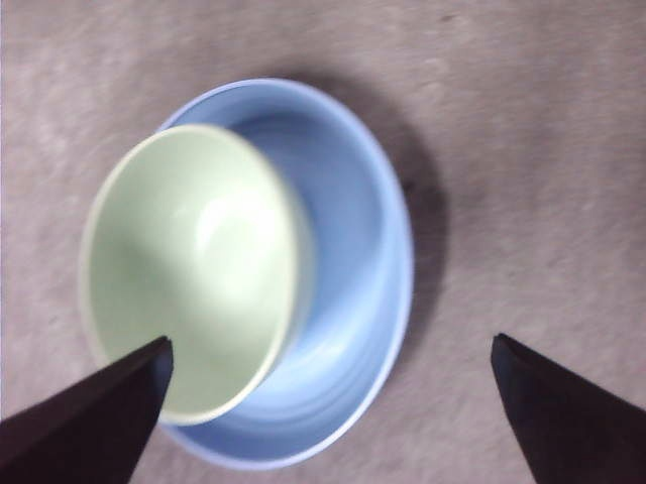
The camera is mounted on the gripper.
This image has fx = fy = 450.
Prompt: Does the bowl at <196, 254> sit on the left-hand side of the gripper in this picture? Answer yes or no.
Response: yes

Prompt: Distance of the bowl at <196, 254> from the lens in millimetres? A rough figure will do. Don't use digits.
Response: two hundred eighty-one millimetres

